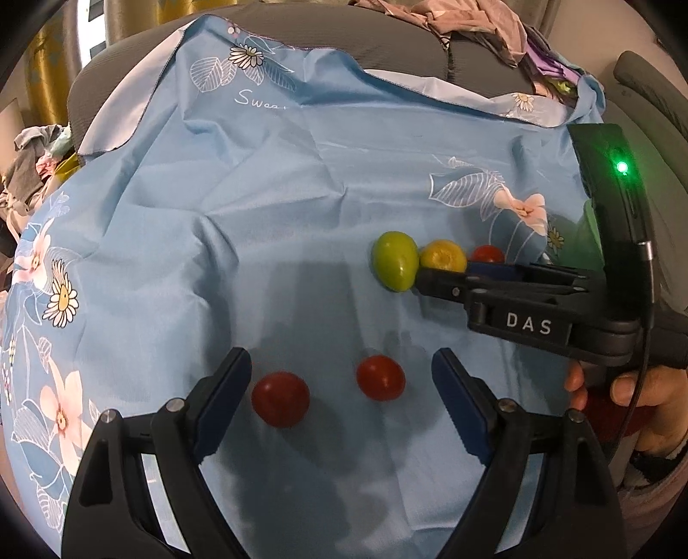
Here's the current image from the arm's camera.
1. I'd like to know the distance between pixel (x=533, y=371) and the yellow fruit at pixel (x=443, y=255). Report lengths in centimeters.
12.4
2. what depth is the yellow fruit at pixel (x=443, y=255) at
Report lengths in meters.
0.176
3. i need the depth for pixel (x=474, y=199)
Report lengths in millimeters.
237
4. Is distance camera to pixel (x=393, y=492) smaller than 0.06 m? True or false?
false
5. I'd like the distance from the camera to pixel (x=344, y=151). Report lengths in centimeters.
26.8
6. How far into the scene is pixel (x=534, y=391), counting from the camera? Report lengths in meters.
0.155
